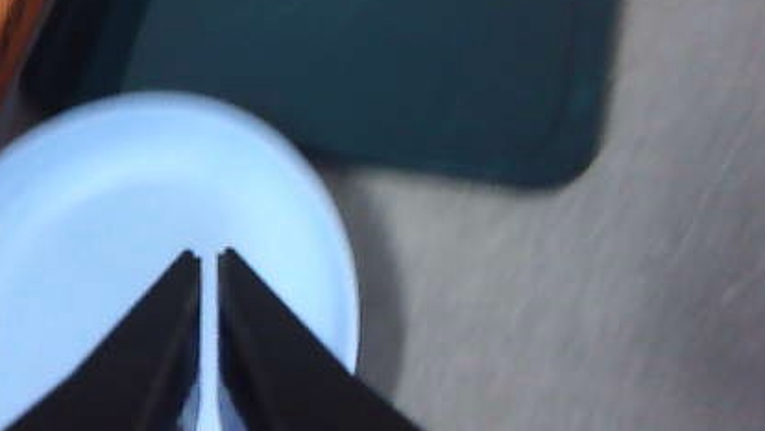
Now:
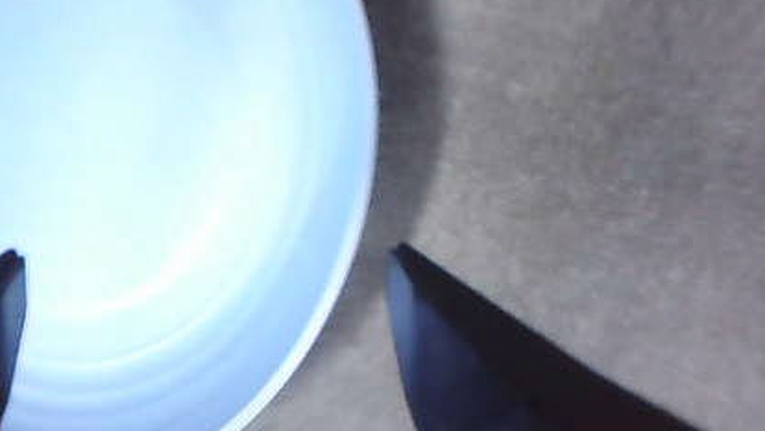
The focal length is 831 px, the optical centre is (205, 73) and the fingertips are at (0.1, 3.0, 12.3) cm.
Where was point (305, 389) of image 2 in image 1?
out of view
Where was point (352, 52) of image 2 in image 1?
[333, 259]
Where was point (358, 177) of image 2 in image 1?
[349, 347]
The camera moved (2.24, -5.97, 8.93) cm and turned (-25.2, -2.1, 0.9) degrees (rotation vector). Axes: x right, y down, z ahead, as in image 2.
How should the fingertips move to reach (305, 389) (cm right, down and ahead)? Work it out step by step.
Same point in image 1: out of view, so can't triangulate
Depth ~ 21.7 cm
Right of the camera = (x - centre x) * depth / focal length = (305 - 205) * 21.7 / 831 = 2.6 cm
Down from the camera = (y - centre y) * depth / focal length = (389 - 73) * 21.7 / 831 = 8.3 cm
Offset = (right, down, depth) - fingertips = (2.6, 8.3, 21.7) - (0.1, 3.0, 12.3) = (2.5, 5.3, 9.4) cm
Would closing now pinch that exact spot? no
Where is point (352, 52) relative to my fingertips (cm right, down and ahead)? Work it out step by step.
Same point in image 1: (333, 259)
Lens distortion: small
Corrected for the turn = (333, 259) rotated by (25.2, 2.1, -0.9) degrees = (365, -115)
Parallax in y = -115 - 52 = -167 px
Pixels from centre = -115 - 73 = -188 px
Depth = (focal length * move down - pixels from centre * move ahead) / parallax = (831 * (-5.97) - (-188) * 8.93) / (-167) = (-4961.07 - (-1678.84)) / (-167) = -3282.23 / (-167) = 19.7 cm
Right of the camera = (x - centre x) * depth / focal length = (352 - 205) * 19.7 / 831 = 3.5 cm
Down from the camera = (y - centre y) * depth / focal length = (52 - 73) * 19.7 / 831 = -0.5 cm
Offset = (right, down, depth) - fingertips = (3.5, -0.5, 19.7) - (0.1, 3.0, 12.3) = (3.4, -3.5, 7.4) cm
Would closing now pinch that exact spot? no
